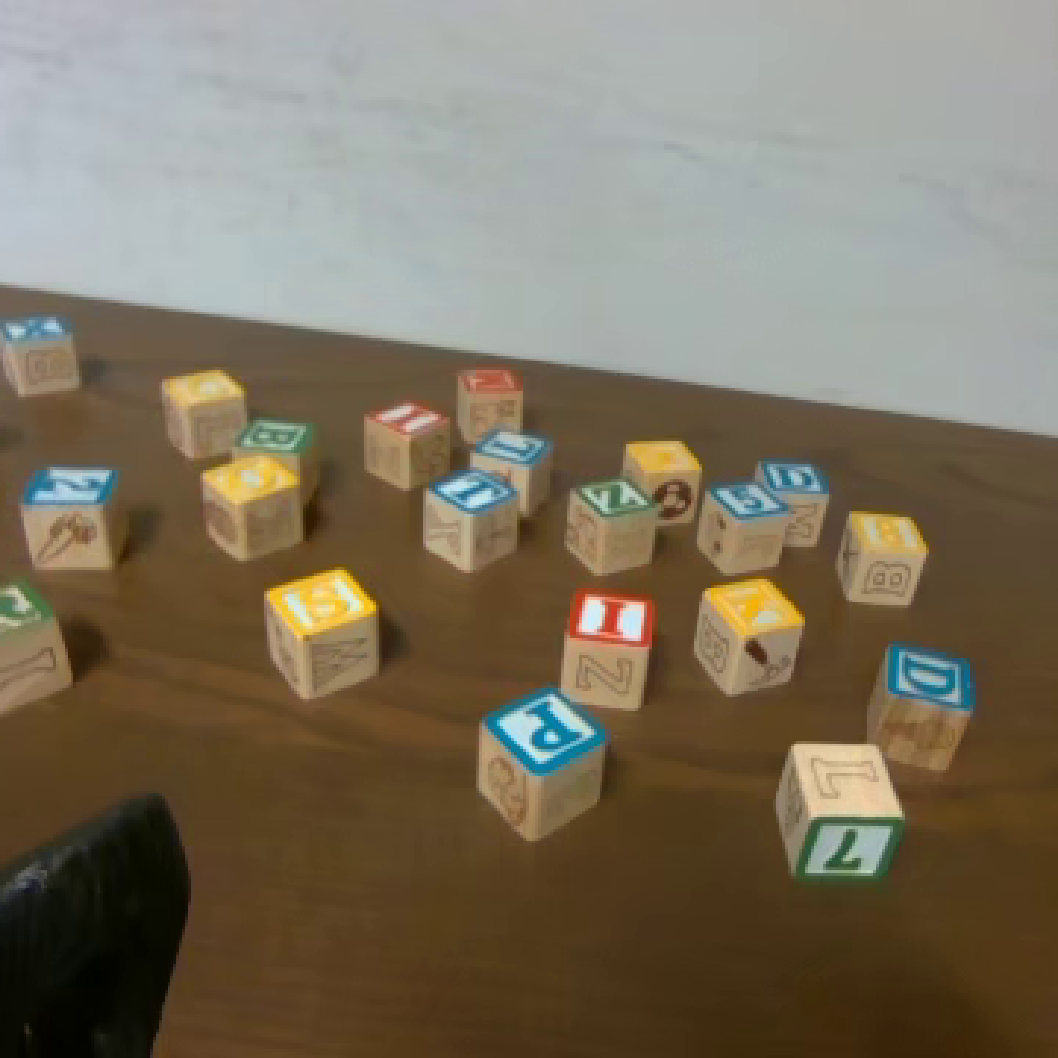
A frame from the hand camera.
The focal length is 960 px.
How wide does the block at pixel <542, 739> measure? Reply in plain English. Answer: The block at pixel <542, 739> measures 4.1 centimetres across.
